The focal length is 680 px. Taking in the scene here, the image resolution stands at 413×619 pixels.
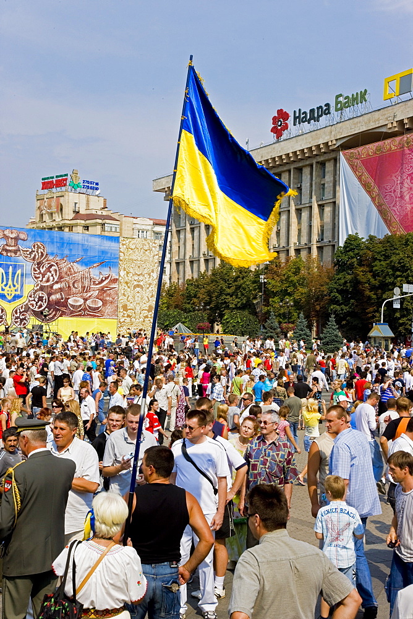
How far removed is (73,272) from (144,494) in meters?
51.7

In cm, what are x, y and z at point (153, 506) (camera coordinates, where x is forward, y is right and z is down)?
(398, -31, 114)

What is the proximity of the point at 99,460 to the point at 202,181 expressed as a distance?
10.6 ft

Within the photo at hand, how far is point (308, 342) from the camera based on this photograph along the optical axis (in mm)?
50781

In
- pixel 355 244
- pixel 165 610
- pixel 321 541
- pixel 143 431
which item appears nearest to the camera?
pixel 165 610

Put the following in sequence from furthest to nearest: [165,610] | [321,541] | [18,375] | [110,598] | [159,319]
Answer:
[159,319]
[18,375]
[321,541]
[165,610]
[110,598]

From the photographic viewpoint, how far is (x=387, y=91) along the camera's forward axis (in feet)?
197

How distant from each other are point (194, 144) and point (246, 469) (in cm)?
302

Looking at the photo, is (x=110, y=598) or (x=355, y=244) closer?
(x=110, y=598)

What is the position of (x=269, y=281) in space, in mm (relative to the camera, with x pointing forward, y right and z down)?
(63625, 5845, -2563)

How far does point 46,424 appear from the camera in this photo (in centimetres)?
548

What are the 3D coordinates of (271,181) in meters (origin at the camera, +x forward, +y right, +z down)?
(6.89, 0.66, -1.29)

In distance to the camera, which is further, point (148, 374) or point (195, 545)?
point (195, 545)

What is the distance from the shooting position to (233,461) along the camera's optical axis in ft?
20.3

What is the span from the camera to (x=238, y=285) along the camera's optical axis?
67375 mm

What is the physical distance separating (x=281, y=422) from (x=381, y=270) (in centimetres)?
4211

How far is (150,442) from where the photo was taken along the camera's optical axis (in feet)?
20.7

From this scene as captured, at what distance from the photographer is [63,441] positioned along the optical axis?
17.4 feet

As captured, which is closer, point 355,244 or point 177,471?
point 177,471

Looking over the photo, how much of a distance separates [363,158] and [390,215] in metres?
6.46

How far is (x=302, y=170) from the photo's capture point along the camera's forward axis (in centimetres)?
7075

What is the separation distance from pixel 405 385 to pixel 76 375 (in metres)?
8.97

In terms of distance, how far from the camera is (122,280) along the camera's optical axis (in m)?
58.4
